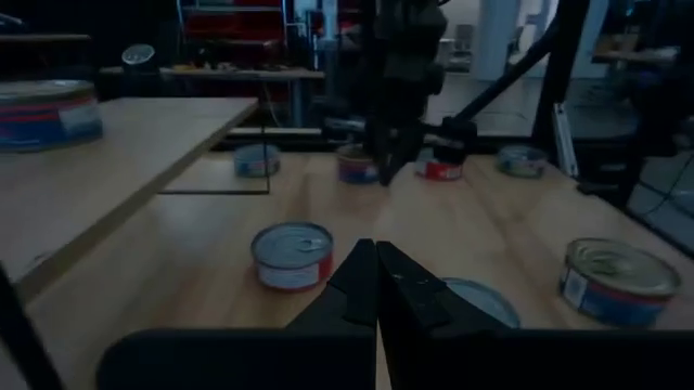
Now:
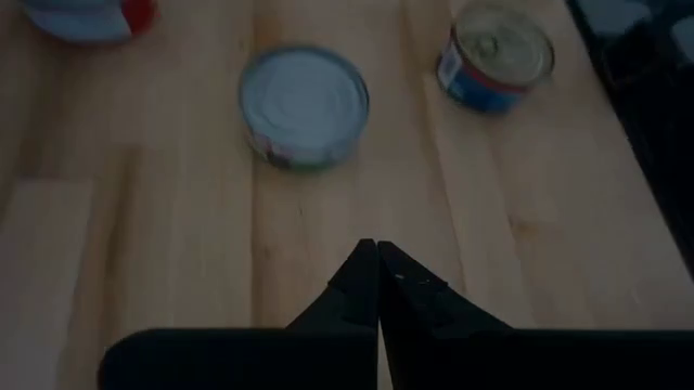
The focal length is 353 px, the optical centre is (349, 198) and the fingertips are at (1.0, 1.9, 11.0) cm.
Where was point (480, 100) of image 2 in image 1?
[620, 314]
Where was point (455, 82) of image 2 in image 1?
[586, 301]
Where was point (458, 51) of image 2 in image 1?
[579, 274]
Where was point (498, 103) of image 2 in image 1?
[640, 315]
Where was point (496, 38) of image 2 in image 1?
[609, 261]
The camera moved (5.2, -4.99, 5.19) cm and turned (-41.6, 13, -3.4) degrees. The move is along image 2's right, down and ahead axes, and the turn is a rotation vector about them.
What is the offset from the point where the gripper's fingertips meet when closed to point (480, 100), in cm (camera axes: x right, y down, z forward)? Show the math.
In image 1: (620, 314)
Lens distortion: too large to triangulate
Estimated depth ≈ 28.3 cm
Right of the camera ≈ 10.7 cm
Down from the camera ≈ -8.0 cm
From the fingertips = (right, down, depth) - fingertips = (10.7, -8.0, 28.3) - (1.0, 1.9, 11.0) = (9.7, -9.9, 17.3) cm
If I closed now, would that point be between the fingertips? no
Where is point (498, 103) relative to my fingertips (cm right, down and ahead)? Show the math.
In image 1: (640, 315)
Lens distortion: too large to triangulate
Estimated depth ≈ 28.4 cm
Right of the camera ≈ 12.1 cm
Down from the camera ≈ -7.8 cm
From the fingertips = (right, down, depth) - fingertips = (12.1, -7.8, 28.4) - (1.0, 1.9, 11.0) = (11.1, -9.7, 17.4) cm
If I closed now, would that point be between the fingertips? no
